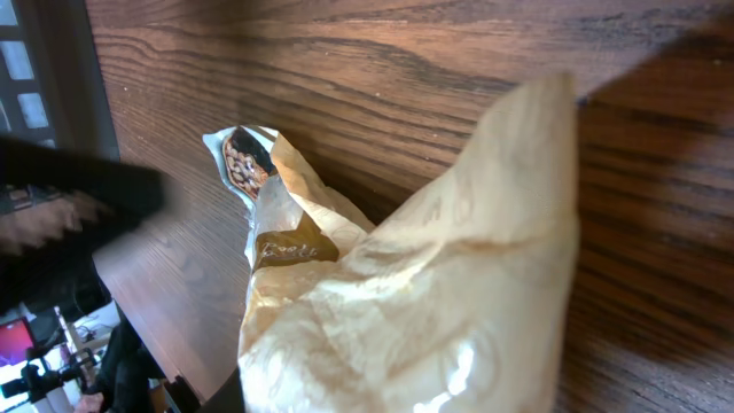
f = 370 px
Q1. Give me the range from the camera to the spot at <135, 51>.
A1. Roughly 24.8cm from the viewpoint.

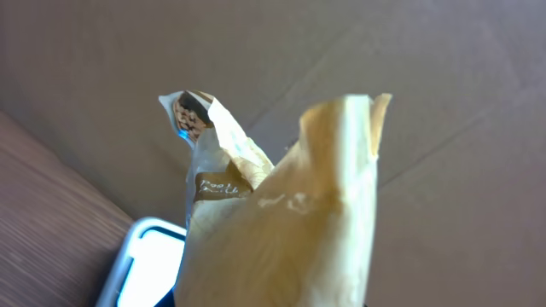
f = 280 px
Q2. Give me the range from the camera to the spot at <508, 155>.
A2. Roughly 25.6cm from the viewpoint.

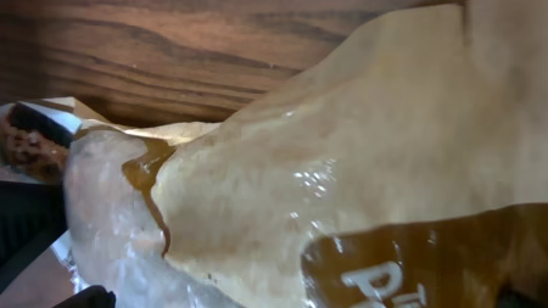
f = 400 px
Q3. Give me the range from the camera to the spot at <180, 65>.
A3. Roughly 14.5cm from the viewpoint.

